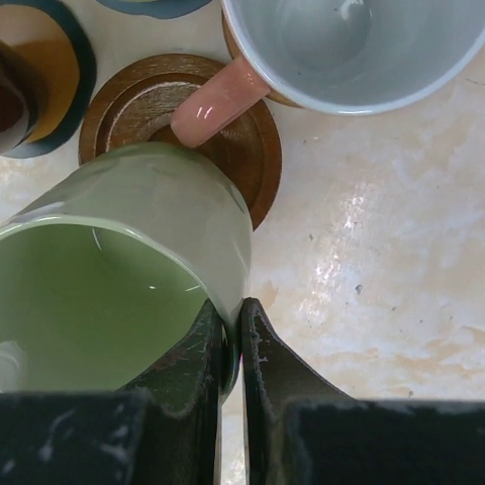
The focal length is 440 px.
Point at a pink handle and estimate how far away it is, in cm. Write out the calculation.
Position in the image: (235, 88)
Endpoints: (202, 85), (231, 122)
Size in pixels = sqrt((231 - 202)^2 + (122 - 85)^2) = 47 px
Actual size ≈ 1.5 cm
Depth = focal length * actual size / size in pixels = 440 * 1.5 / 47 = 14.0 cm
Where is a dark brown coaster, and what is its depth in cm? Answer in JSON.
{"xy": [137, 100], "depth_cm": 22.6}
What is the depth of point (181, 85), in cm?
22.4
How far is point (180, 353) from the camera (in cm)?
9.4
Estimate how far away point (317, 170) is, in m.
0.243
